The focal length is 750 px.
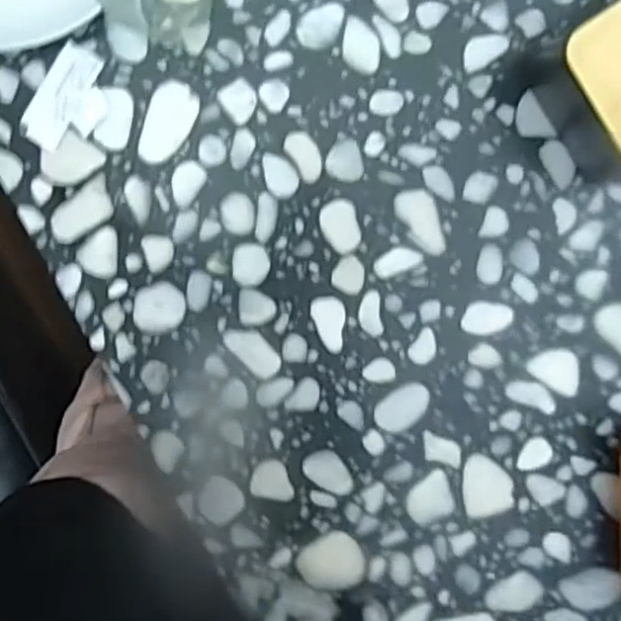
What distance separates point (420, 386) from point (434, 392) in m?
0.011

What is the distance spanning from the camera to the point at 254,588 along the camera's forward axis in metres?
0.572

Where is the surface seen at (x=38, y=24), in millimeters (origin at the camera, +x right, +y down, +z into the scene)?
(-190, -199, 492)

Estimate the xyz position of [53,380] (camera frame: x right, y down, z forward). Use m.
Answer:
(-0.286, 0.077, 0.802)

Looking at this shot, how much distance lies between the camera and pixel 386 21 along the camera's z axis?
1.659ft

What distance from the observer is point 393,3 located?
503 mm

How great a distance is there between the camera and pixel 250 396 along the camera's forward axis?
54.9 cm

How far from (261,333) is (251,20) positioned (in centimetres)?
22.0

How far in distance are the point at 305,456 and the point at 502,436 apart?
5.72 inches

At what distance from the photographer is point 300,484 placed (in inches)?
22.20

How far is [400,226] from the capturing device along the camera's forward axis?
53.6 cm

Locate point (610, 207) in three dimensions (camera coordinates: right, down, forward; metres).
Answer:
(0.206, -0.073, 0.541)

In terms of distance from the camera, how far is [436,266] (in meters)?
0.541

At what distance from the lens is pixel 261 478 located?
560 millimetres

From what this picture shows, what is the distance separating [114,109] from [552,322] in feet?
1.138

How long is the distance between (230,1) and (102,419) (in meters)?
0.426

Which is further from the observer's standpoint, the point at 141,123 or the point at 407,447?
the point at 407,447

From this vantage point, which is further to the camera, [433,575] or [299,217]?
[433,575]

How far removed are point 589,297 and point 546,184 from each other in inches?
3.40

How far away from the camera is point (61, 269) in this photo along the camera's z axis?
527 mm
